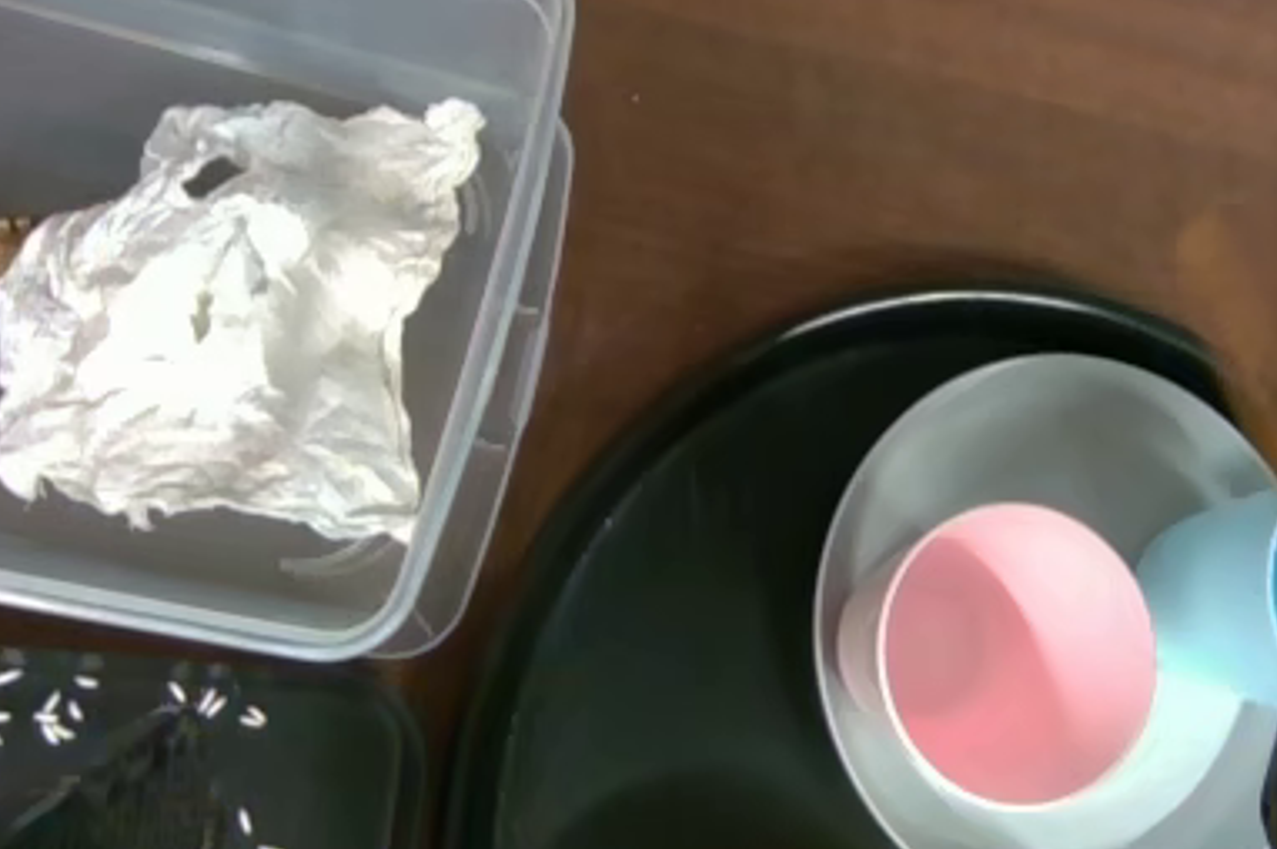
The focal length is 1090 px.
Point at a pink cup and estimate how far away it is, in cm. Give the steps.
Position in the image: (997, 646)
Edges: (911, 553), (1119, 761)
Apparent size = √((1119 - 911)² + (761 - 553)²) = 294 px
Actual size ≈ 7.4 cm
Depth = focal length × actual size / apparent size = 1090 × 7.4 / 294 = 27.4 cm
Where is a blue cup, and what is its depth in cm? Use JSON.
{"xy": [1251, 623], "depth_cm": 31.0}
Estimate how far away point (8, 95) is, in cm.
34.0
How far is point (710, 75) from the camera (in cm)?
40.1
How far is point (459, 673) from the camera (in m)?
0.33
